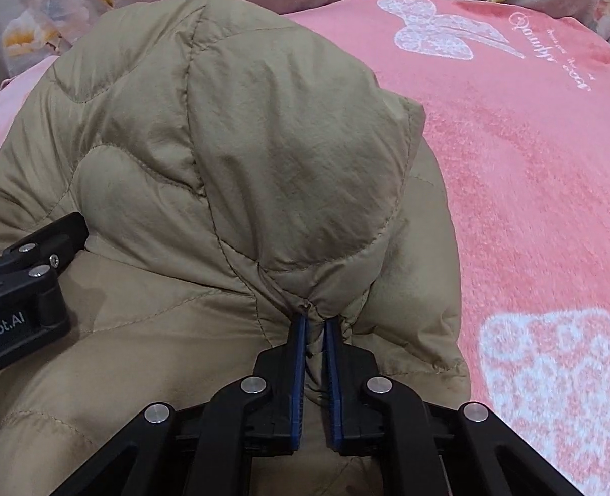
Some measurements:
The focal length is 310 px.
- extra depth of pixel 180,33 over pixel 424,489: 4.9 centimeters.
- extra depth of pixel 447,301 over pixel 160,446: 5.2 centimeters.
- extra depth of pixel 554,166 over pixel 377,101: 9.4 centimeters.
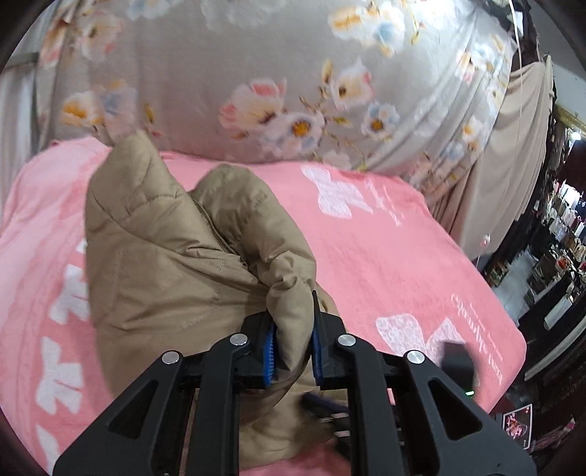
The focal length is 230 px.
- extra depth of pixel 359,275 over pixel 231,296: 34.5 centimeters.
- extra depth of pixel 416,267 over pixel 259,361: 48.8 centimeters.
